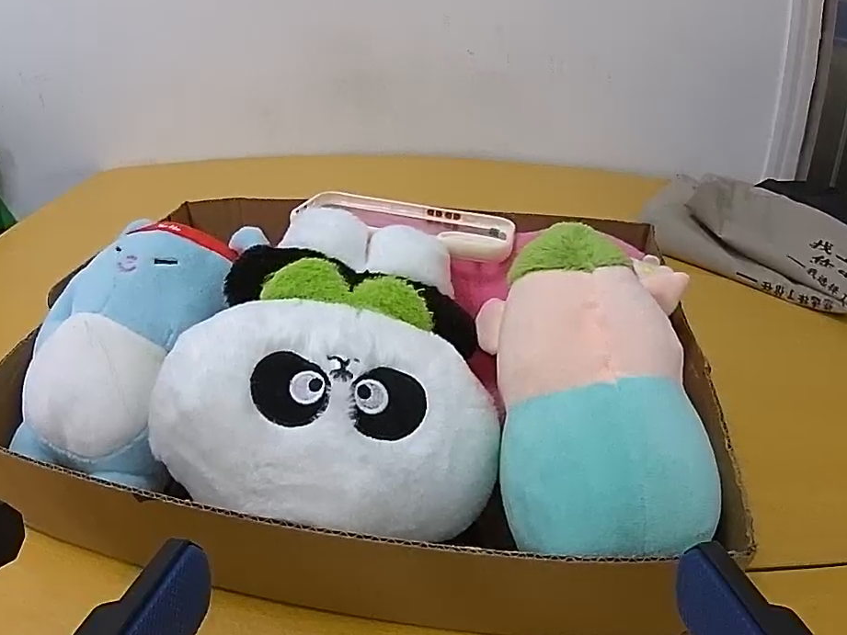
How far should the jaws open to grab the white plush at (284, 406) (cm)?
~10.0 cm
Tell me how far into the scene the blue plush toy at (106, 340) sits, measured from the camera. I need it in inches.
~10.9 in
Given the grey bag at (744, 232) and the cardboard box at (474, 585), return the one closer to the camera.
The cardboard box
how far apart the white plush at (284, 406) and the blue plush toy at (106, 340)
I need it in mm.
~137 mm
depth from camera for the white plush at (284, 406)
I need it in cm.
~22.8 cm
